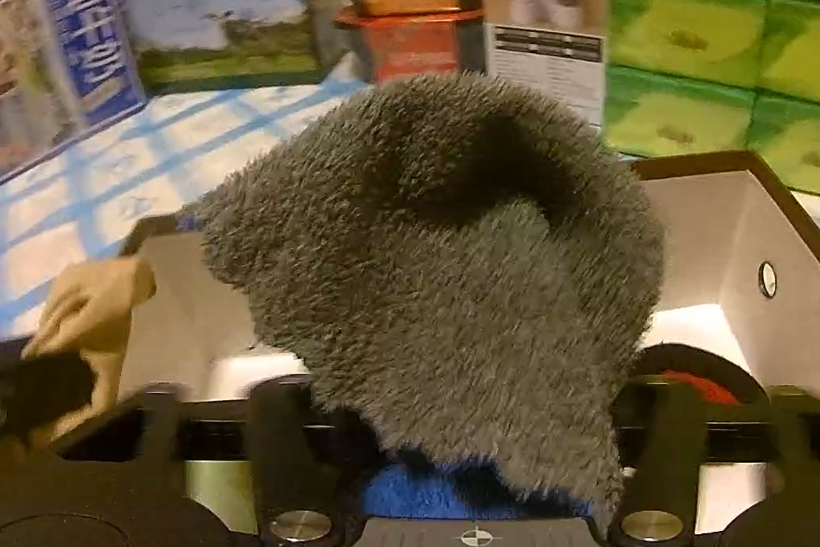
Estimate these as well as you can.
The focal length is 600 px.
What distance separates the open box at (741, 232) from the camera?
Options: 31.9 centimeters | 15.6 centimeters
31.9 centimeters
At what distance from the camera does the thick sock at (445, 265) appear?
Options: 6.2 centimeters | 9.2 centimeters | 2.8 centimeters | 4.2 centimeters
9.2 centimeters
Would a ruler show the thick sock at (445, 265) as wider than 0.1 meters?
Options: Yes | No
No
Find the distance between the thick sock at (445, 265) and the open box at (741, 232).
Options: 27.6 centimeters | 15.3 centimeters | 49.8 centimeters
27.6 centimeters
